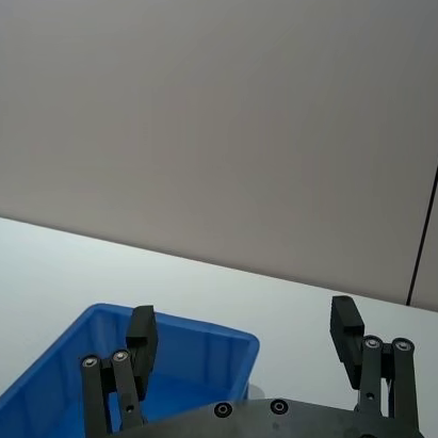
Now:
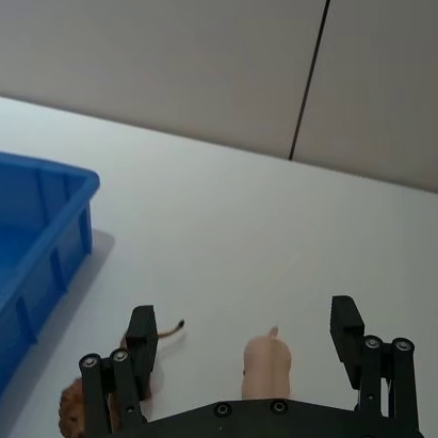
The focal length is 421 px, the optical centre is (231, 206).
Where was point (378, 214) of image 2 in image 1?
out of view
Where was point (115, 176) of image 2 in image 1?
[253, 327]
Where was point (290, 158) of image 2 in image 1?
[408, 303]
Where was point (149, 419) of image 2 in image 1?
out of view
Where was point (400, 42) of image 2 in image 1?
out of view
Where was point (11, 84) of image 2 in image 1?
[153, 240]
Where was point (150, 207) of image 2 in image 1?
[290, 360]
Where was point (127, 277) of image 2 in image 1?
hidden
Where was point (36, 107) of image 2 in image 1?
[174, 258]
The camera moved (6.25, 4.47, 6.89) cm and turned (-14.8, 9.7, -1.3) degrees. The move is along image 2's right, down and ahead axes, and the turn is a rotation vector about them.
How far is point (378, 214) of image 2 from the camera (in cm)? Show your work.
Same point in image 1: out of view, so can't triangulate
Depth: about 46.2 cm
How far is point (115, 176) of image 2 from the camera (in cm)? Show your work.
Same point in image 1: (253, 327)
Lens distortion: small
With the camera's turn undone = (253, 327) rotated by (14.8, -9.7, 1.3) degrees = (180, 215)
Shift in x = 180 - 115 = 65 px
Pixels from centre = 180 - 231 = -51 px
Depth = (focal length * move right - pixels from centre * move ahead) / shift = (421 * 6.25 - (-51) * 6.89) / 65 = (2631.25 - (-351.39)) / 65 = 2982.64 / 65 = 45.9 cm
